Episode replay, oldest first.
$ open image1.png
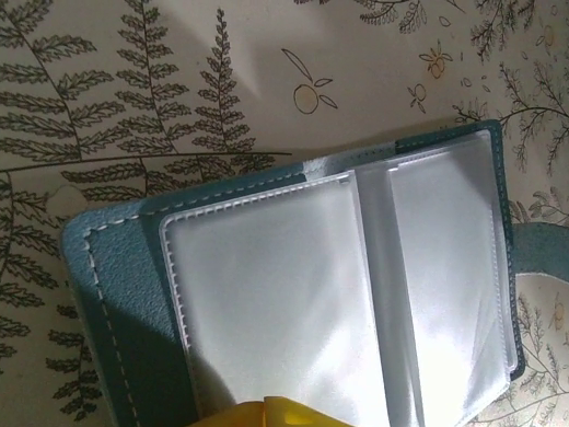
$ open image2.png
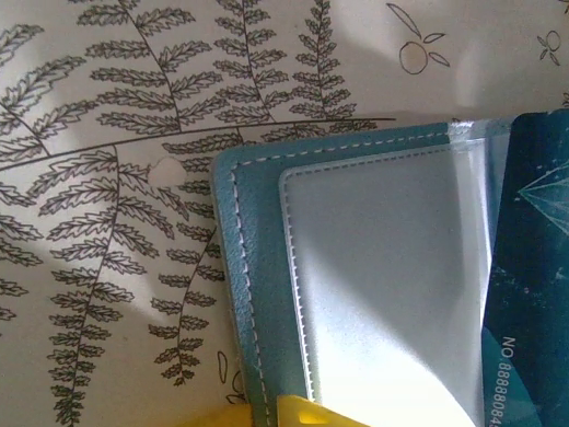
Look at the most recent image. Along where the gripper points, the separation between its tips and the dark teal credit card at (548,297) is 2.2 centimeters.
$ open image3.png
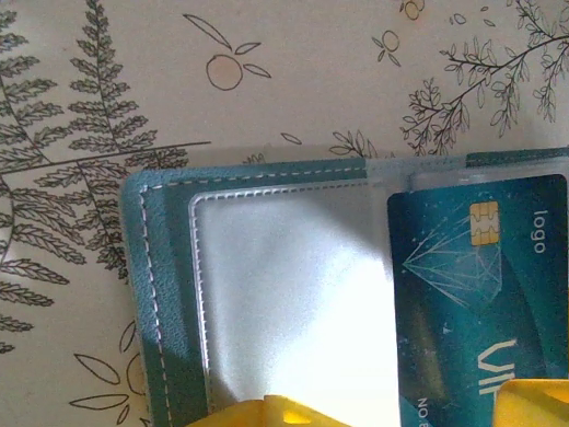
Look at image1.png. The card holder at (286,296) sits 10.5 centimeters from the camera.
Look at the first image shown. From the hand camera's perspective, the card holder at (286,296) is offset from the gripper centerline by 1.9 centimeters up.
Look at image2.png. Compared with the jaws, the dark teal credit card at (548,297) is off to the right.
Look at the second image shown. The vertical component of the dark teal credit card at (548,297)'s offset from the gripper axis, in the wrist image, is 1.8 centimeters up.
